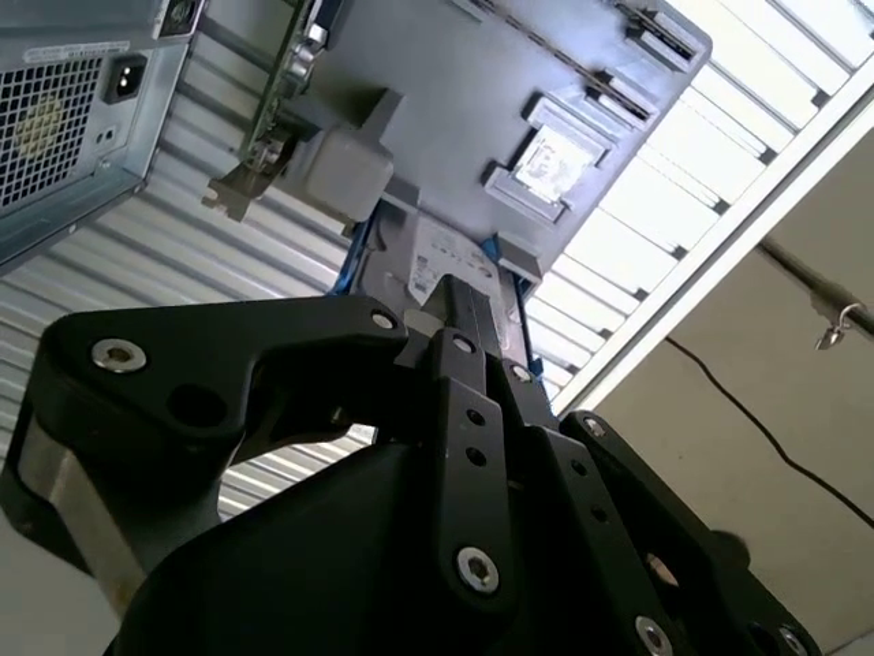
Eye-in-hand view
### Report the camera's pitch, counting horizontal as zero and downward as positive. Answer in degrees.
58 degrees

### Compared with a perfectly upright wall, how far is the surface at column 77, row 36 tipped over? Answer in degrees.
1 degree

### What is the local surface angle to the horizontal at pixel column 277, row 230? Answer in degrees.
0 degrees

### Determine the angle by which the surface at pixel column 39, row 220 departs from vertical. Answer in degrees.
1 degree

